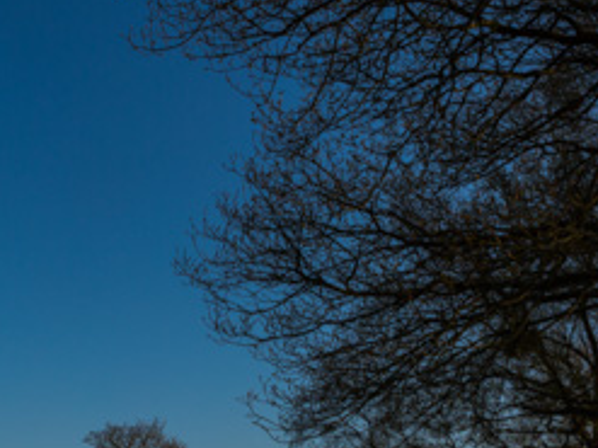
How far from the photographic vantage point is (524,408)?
9.61m

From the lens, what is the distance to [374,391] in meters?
7.85

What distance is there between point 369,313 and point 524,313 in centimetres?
119

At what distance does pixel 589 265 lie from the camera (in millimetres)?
7916

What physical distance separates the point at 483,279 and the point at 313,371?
5.68 ft

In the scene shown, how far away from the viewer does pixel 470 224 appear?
315 inches

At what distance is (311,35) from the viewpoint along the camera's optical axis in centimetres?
742

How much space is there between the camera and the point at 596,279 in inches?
289

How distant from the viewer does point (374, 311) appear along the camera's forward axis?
7.90 metres

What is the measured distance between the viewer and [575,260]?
844 centimetres

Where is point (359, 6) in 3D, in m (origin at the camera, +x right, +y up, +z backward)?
(0.40, 1.54, -7.05)

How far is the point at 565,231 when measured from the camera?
729 centimetres

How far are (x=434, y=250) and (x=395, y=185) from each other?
877 mm

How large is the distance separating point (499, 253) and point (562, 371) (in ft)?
48.5

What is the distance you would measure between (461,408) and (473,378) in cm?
156

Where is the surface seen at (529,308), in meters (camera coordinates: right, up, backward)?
(1.77, -0.68, -7.75)

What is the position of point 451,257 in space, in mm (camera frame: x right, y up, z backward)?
(1151, -277, -7567)

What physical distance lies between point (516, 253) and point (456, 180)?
1040mm
